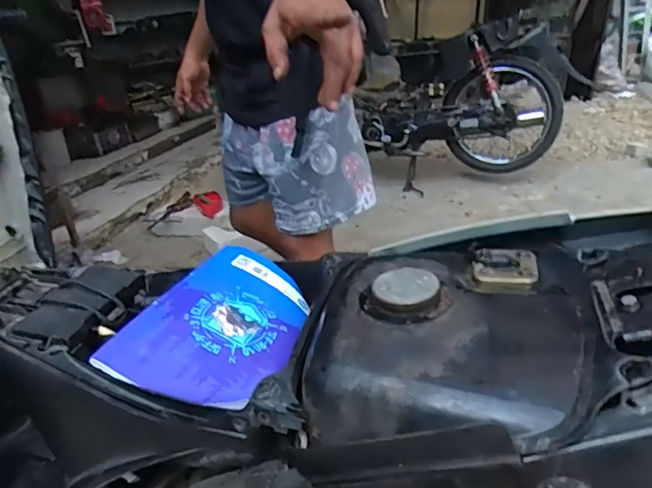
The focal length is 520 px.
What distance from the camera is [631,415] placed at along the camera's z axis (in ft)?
1.03

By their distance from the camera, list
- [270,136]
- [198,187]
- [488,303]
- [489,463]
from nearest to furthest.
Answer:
[489,463]
[488,303]
[270,136]
[198,187]

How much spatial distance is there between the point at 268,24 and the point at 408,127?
1.98 m

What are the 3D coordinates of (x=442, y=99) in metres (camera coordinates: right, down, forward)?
(0.529, -0.654, 2.350)

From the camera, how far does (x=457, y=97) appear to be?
2321 mm

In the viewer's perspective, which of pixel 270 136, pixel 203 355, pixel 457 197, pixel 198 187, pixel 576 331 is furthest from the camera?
pixel 198 187

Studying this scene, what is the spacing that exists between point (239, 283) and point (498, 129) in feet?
6.96

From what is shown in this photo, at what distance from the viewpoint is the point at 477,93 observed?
2.29 meters

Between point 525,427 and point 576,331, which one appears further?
point 576,331

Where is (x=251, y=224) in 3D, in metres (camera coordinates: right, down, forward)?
(-0.174, -0.045, 1.216)

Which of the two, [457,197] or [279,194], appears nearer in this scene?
[279,194]

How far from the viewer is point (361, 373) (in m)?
0.37

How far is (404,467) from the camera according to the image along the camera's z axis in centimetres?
34.0

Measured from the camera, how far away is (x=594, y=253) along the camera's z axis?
454mm

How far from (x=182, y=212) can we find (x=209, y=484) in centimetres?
193.3

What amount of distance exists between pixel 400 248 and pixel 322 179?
47.8cm

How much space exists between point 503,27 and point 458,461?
84.51 inches

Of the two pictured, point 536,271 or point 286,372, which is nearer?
point 286,372

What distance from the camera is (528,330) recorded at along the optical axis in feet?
1.25

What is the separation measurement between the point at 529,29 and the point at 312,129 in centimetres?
162.5

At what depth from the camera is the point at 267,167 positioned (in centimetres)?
104.7

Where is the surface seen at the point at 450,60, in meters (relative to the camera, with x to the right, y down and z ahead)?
(0.541, -0.798, 2.253)

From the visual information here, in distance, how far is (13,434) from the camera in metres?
0.93
